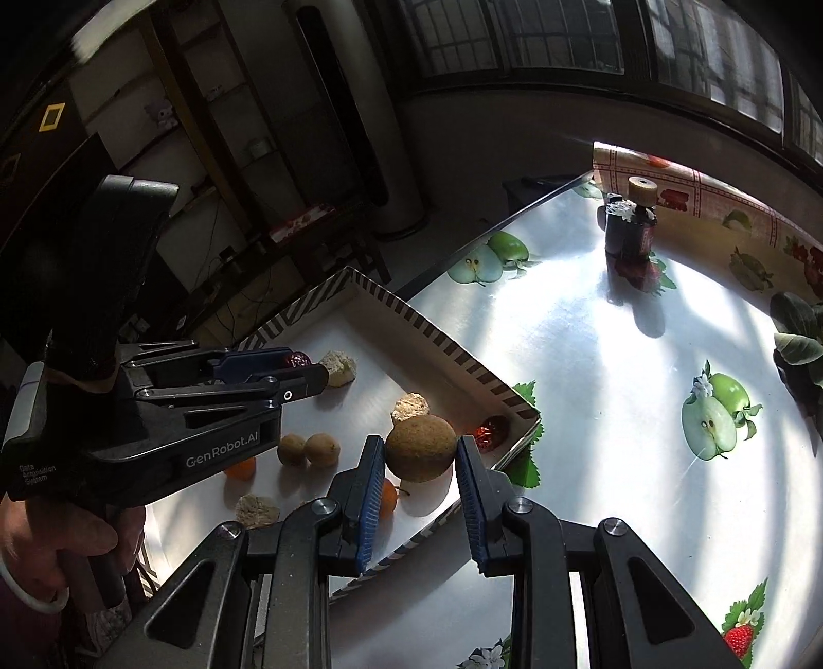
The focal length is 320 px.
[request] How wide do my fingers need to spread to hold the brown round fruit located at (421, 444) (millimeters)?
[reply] For the brown round fruit located at (421, 444), the width is 25 mm.
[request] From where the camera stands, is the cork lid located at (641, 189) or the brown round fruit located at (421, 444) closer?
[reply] Out of the cork lid located at (641, 189) and the brown round fruit located at (421, 444), closest to the camera is the brown round fruit.
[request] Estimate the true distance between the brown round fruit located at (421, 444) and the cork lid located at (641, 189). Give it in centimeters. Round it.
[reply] The straight-line distance between the brown round fruit located at (421, 444) and the cork lid located at (641, 189) is 32 cm.
